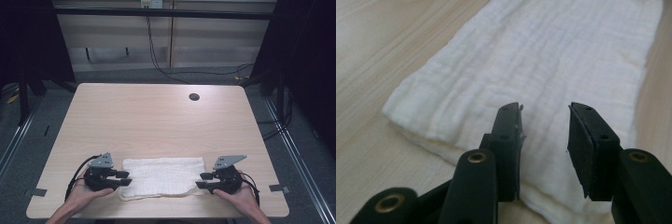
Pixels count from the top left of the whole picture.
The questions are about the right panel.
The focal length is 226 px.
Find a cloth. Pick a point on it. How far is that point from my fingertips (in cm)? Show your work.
Where the fingertips would meet: at (543, 121), depth ≈ 11.4 cm
Cloth: at (553, 50), depth ≈ 18.1 cm
Ahead = object depth − fingertip depth = 18.1 − 11.4 = 6.7 cm
Right of the fingertips ≈ 1.4 cm
Down from the fingertips ≈ -5.3 cm
Distance = √(ahead² + right² + down²) = √(6.7² + 1.4² + (-5.3)²) = 8.7 cm
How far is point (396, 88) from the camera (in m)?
0.138
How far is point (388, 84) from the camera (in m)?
0.138
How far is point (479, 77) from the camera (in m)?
0.153
